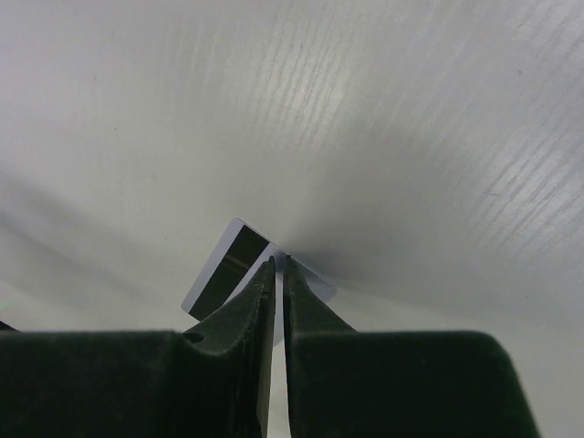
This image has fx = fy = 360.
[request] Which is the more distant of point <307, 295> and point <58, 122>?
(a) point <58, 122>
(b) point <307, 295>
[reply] a
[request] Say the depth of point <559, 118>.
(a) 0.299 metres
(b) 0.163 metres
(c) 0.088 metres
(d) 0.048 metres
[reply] c
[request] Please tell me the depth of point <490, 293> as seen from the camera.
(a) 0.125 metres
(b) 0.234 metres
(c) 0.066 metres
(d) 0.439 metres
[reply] a
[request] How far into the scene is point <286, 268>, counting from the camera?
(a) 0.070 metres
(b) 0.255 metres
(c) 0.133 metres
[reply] c
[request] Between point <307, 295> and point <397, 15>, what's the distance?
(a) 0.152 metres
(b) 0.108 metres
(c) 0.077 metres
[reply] c
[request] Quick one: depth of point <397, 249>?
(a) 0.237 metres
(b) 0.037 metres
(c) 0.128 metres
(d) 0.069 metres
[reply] c
